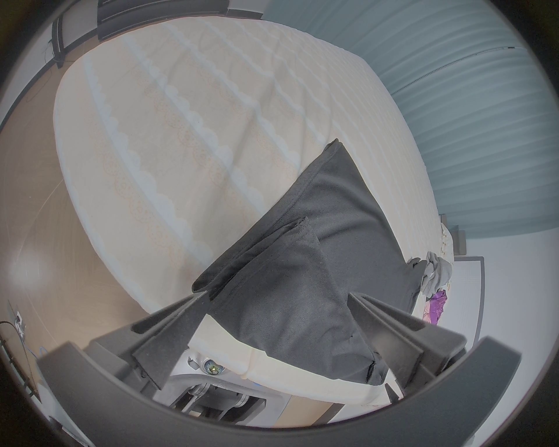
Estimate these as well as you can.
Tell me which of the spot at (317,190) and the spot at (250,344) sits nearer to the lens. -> the spot at (250,344)
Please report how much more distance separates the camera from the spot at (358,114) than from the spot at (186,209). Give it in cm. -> 18.7 cm
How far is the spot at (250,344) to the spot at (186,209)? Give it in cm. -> 16.1 cm
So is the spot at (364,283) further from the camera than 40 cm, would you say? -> no
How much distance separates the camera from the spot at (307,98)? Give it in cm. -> 22.5 cm
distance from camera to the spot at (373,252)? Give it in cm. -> 26.0 cm
